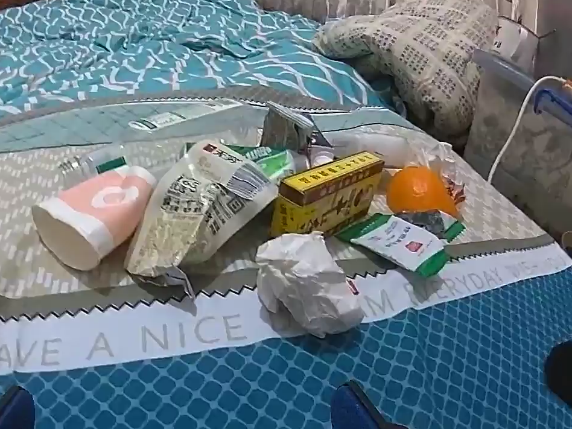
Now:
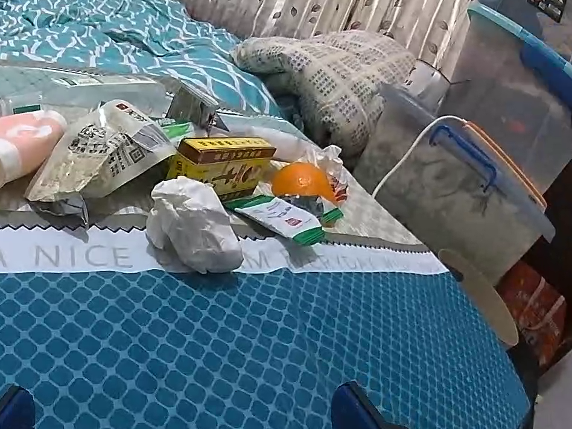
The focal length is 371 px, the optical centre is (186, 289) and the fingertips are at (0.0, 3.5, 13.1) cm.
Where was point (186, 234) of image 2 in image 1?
[299, 301]
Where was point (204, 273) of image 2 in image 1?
[322, 336]
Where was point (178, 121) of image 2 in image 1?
[275, 149]
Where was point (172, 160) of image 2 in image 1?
[275, 204]
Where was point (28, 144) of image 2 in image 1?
[115, 214]
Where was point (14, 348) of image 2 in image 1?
out of view
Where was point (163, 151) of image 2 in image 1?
[264, 195]
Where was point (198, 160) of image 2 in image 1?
[303, 201]
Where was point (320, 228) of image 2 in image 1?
[443, 251]
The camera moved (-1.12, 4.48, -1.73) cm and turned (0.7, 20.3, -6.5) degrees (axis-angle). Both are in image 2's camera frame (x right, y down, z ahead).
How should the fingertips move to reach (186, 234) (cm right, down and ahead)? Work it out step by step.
Match in image 1: (299, 301)
Lens distortion: small
Corrected for the turn = (299, 301) rotated by (-0.7, -20.3, 6.5) degrees = (162, 310)
Shift in y = 310 − 234 = 76 px
Pixels from centre = 310 − 289 = 21 px
Depth = (focal length × move down − pixels from centre × move ahead) / shift = (371 × 4.48 − 21 × (-1.73)) / 76 = (1662.08 − (-36.33)) / 76 = 1698.41 / 76 = 22.3 cm
Right of the camera = (x − centre x) × depth / focal length = (186 − 186) × 22.3 / 371 = 0.0 cm
Down from the camera = (y − centre y) × depth / focal length = (234 − 289) × 22.3 / 371 = -3.3 cm
From the fingertips = (right, down, depth) − fingertips = (0.0, -3.3, 22.3) − (0.0, 3.5, 13.1) = (0.0, -6.8, 9.2) cm
Between the fingers? no
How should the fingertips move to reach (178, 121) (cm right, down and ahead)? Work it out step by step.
Match in image 1: (275, 149)
Lens distortion: too large to triangulate
Estimated depth ≈ 31.5 cm
Right of the camera ≈ -0.7 cm
Down from the camera ≈ -15.3 cm
From the fingertips = (right, down, depth) − fingertips = (-0.7, -15.3, 31.5) − (0.0, 3.5, 13.1) = (-0.7, -18.8, 18.4) cm
Between the fingers? no
